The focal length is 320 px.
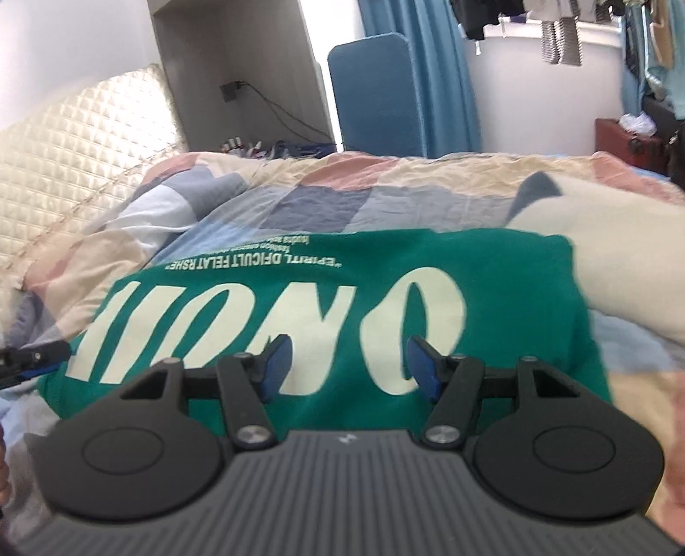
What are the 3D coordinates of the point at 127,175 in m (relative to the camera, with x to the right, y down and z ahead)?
(-0.755, -0.353, 0.904)

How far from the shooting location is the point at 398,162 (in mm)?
705

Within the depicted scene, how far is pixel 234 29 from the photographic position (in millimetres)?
1132

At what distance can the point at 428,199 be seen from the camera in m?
0.538

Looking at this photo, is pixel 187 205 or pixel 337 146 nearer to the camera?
pixel 187 205

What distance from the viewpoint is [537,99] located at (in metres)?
1.612

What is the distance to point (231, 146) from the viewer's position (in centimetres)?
136.3

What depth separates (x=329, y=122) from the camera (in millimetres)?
1349

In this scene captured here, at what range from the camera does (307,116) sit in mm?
1359

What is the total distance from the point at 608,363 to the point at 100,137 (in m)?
1.309

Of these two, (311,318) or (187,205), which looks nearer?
(311,318)

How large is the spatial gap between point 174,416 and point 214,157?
0.950 m

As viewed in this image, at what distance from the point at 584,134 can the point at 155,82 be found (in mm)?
2529

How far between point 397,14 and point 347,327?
2.200 metres

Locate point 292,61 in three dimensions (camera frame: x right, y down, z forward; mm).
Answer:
(-229, -963, 1193)

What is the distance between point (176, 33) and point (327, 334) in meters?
1.508

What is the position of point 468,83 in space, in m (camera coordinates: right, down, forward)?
(0.810, -1.251, 1.689)

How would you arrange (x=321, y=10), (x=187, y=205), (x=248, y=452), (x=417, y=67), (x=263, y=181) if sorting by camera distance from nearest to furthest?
(x=248, y=452), (x=187, y=205), (x=263, y=181), (x=321, y=10), (x=417, y=67)

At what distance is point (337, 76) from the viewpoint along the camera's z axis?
1.214m

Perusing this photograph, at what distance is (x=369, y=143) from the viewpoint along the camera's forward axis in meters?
1.325

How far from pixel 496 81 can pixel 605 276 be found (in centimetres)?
204.6

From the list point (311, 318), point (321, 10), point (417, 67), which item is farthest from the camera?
point (417, 67)
